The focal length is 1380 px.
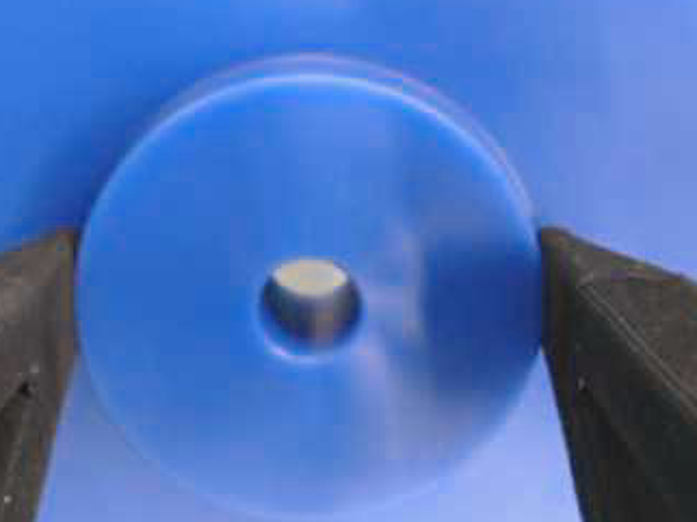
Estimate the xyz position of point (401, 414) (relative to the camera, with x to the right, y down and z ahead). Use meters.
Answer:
(0.007, 0.019, 0.170)

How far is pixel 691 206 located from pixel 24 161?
0.280 feet

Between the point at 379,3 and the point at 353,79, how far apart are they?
0.054ft

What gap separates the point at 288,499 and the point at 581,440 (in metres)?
0.04

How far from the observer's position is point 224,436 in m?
0.17

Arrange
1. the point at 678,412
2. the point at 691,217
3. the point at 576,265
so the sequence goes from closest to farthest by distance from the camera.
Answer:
1. the point at 678,412
2. the point at 576,265
3. the point at 691,217

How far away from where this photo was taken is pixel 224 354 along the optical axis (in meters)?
0.17

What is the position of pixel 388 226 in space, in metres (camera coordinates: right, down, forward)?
(0.005, -0.004, 0.162)

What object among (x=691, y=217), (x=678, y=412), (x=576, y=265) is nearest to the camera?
(x=678, y=412)

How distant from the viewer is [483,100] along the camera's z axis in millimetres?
172

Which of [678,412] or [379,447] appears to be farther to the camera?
[379,447]

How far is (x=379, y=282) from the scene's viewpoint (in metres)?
0.17

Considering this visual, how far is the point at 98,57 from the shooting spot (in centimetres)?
17.0

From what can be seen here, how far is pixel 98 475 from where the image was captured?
0.18m

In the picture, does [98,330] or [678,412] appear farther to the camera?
[98,330]

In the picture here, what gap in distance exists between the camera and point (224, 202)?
16.1cm

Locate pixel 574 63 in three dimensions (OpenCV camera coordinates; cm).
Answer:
(2.8, -2.4, 17.1)

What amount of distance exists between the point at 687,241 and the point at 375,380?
45mm

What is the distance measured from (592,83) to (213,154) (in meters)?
0.05

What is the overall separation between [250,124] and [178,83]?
18 mm

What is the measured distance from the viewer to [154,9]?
0.552 ft

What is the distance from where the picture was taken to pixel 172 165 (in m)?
0.16
